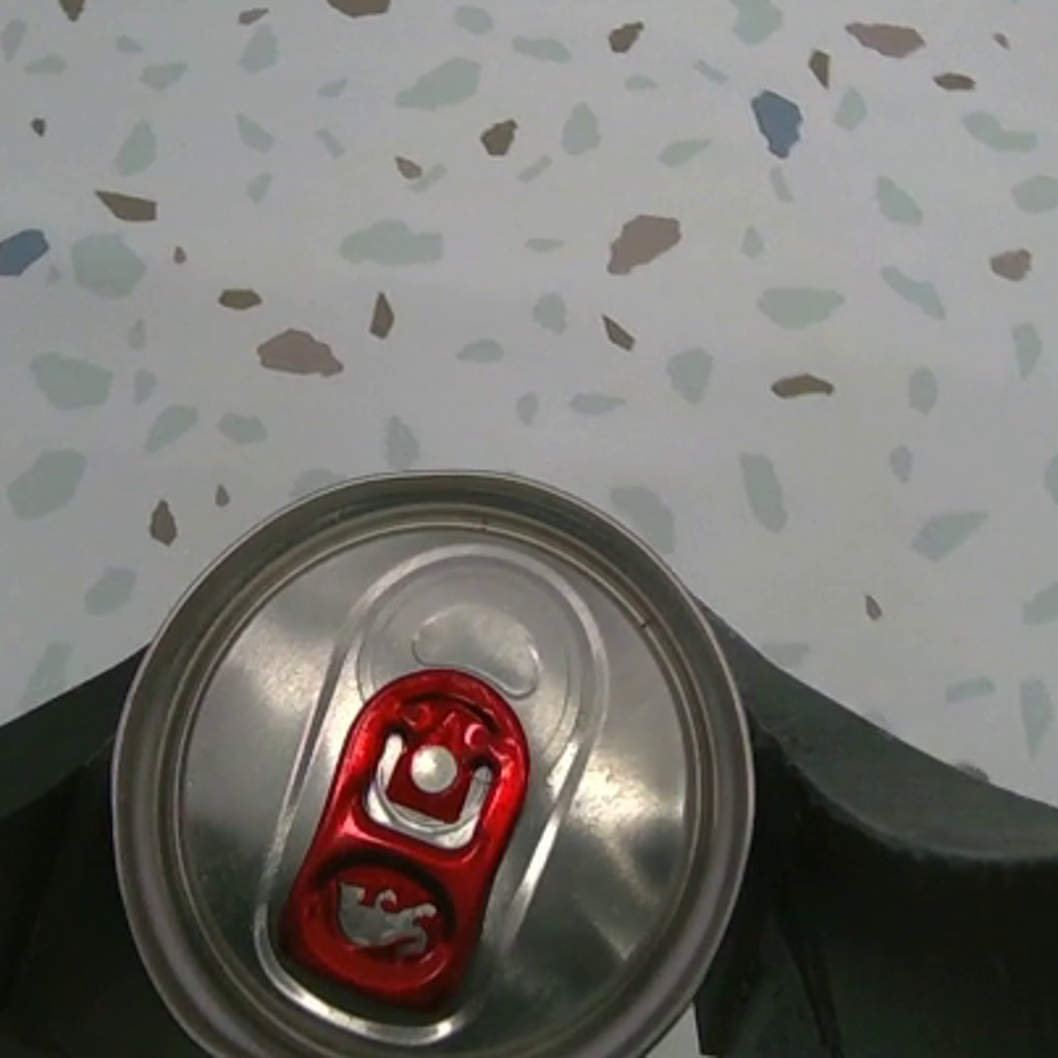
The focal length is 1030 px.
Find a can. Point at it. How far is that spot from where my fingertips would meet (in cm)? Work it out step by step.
Where the fingertips would meet: pixel (464, 605), depth ≈ 14.8 cm
Can: pixel (437, 781), depth ≈ 8.2 cm
Ahead = object depth − fingertip depth = 8.2 − 14.8 = -6.6 cm
Right of the fingertips ≈ 0.1 cm
Down from the fingertips ≈ 0.3 cm
Total distance = √(ahead² + right² + down²) = √((-6.6)² + 0.1² + 0.3²) = 6.6 cm
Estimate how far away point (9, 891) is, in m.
0.065
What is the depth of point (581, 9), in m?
0.289
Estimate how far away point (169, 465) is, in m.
0.237
